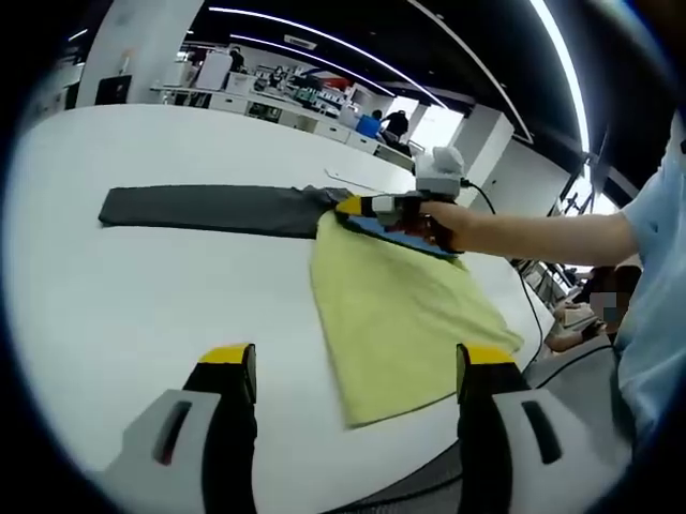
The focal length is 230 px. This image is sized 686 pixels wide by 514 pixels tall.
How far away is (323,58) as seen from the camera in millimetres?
4229

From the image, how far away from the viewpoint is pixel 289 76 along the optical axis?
162.79 inches

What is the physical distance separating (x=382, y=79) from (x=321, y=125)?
496.3 centimetres

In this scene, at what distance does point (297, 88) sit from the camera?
412.2cm

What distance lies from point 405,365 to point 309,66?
269.41 inches

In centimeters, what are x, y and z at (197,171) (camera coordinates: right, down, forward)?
(-26.5, -13.7, 30.1)

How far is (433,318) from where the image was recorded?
0.889 feet

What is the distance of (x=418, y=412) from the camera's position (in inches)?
6.18

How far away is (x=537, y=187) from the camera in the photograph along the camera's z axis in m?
3.42

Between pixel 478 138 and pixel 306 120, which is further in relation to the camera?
pixel 478 138

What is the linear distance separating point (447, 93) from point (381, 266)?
5635 mm

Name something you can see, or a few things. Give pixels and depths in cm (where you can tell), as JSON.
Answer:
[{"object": "white table", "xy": [129, 311]}, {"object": "dark grey template", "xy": [203, 208], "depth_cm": 24.2}, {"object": "yellow shirt", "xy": [399, 307], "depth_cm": 26.0}]

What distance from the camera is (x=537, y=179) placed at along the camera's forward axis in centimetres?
341.7

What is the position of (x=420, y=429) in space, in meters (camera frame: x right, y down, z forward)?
(0.057, 0.152, 0.142)

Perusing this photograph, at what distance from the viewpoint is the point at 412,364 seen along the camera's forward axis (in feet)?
0.65

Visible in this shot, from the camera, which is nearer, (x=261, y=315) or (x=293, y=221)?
(x=261, y=315)

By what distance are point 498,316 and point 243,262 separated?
0.43 m

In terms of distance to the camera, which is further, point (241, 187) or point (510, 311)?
point (510, 311)
